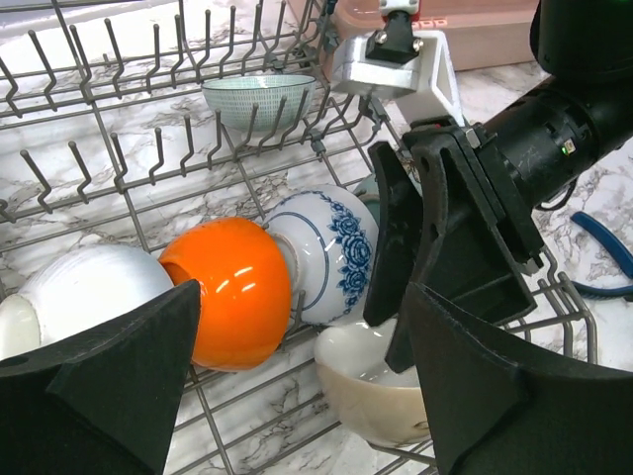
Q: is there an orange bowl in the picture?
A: yes, there's a bright orange one.
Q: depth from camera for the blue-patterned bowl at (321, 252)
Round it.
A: 11 in.
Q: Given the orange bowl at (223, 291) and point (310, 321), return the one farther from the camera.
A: Point (310, 321).
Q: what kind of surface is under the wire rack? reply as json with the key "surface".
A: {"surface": "white marble-patterned surface with grey veins"}
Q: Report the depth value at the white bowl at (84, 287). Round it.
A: 9 in.
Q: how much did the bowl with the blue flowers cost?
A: i can't tell its price from a photo.
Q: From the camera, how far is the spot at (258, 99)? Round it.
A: 14 in.
